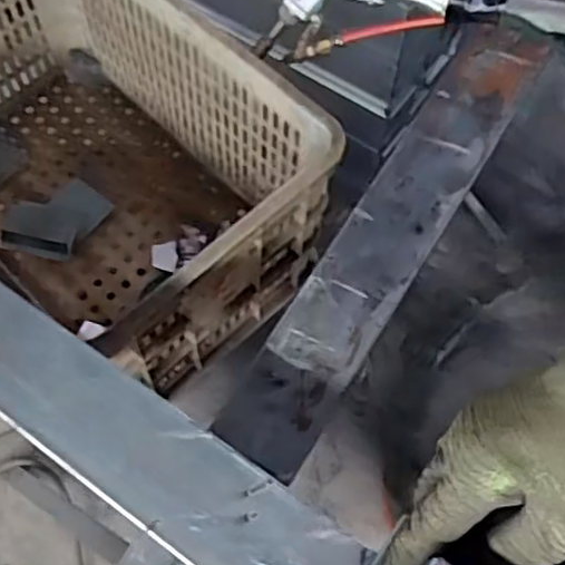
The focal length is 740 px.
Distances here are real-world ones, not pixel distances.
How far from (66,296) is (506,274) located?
0.839 metres

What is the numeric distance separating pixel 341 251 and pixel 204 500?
0.283m

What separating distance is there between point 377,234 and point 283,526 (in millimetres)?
306

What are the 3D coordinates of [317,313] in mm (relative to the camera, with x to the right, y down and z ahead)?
(30, 28, 657)

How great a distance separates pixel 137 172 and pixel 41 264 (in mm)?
196

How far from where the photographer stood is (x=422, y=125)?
29.43 inches

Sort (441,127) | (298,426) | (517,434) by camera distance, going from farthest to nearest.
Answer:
(441,127) → (298,426) → (517,434)

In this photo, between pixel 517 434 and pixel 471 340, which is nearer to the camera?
pixel 517 434

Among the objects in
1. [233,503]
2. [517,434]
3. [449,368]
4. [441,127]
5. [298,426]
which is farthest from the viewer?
[449,368]

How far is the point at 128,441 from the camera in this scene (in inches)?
19.61

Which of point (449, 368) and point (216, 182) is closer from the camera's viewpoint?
point (216, 182)

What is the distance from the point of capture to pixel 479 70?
30.35 inches

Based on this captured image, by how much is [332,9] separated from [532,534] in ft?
2.041

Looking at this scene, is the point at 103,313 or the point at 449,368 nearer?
the point at 103,313

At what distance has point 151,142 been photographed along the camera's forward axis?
1.061 meters

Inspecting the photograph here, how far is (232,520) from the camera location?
0.481 metres

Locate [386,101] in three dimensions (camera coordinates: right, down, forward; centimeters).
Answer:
(14.9, -26.3, 110.6)

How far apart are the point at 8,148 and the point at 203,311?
1.455 ft

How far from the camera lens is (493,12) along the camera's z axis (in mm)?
783

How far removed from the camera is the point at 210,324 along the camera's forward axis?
0.828m

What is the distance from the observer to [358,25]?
83.5cm

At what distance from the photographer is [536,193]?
1507mm

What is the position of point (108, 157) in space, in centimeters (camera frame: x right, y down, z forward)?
(-24.7, -17.7, 103.6)
